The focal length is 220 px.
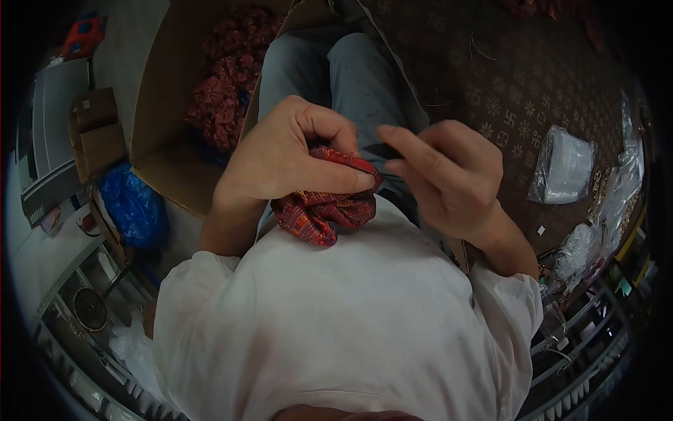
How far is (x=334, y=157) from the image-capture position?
13.9 centimetres

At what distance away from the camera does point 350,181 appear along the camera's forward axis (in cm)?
13.7

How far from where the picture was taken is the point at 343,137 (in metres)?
0.137

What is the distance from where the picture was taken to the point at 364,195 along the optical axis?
17.1 cm

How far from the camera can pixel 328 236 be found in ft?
0.541

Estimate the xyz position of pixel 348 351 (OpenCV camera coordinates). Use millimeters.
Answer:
(9, 102, 133)

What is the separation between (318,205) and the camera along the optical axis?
0.164 meters

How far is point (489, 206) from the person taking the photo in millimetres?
115

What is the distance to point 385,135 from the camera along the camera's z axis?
0.432 feet

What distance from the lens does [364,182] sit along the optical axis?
0.473 ft

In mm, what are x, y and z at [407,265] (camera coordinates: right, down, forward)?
(62, 47, 175)
